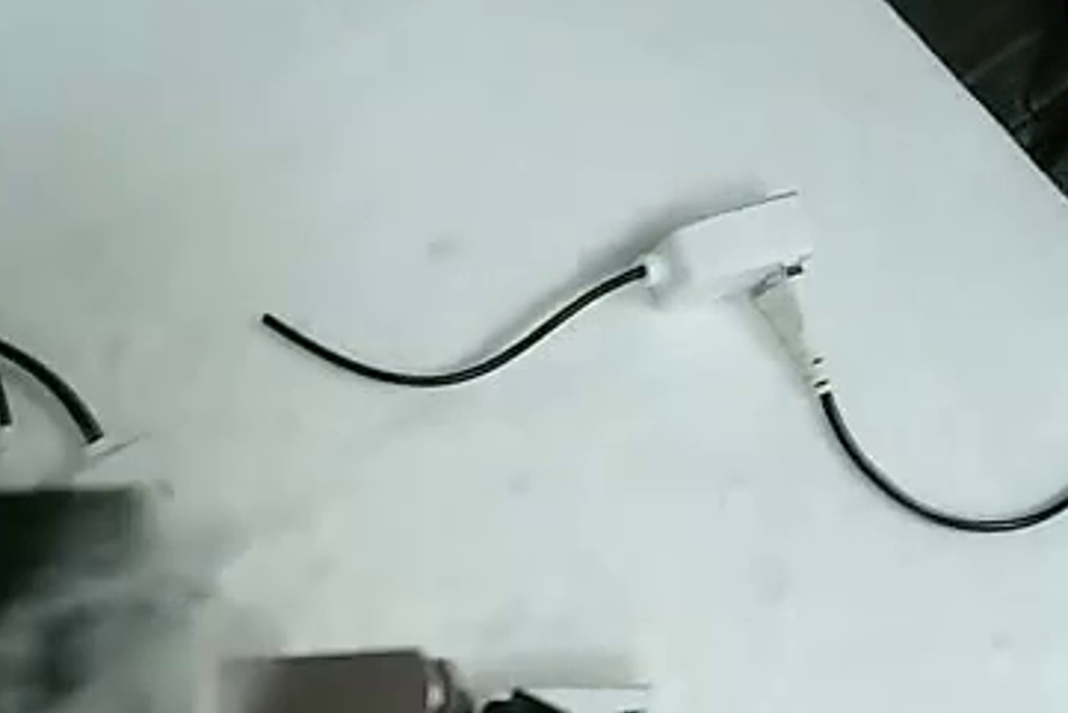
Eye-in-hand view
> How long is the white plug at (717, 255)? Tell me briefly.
Looks like 56 mm.
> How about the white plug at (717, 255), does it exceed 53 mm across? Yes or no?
No.
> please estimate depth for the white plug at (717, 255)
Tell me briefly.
Approximately 428 mm.
